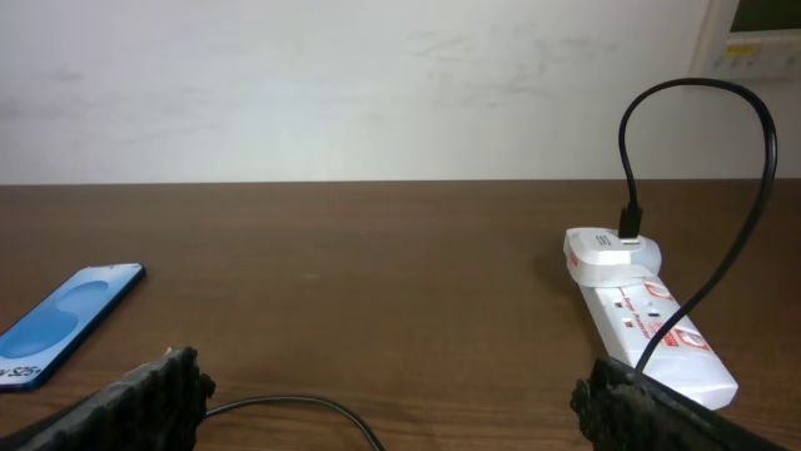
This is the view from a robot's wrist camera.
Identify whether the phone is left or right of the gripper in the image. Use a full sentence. Relative to the gripper, the phone is on the left.
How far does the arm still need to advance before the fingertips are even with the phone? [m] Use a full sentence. The gripper's remaining advance to be level with the phone is 0.203 m.
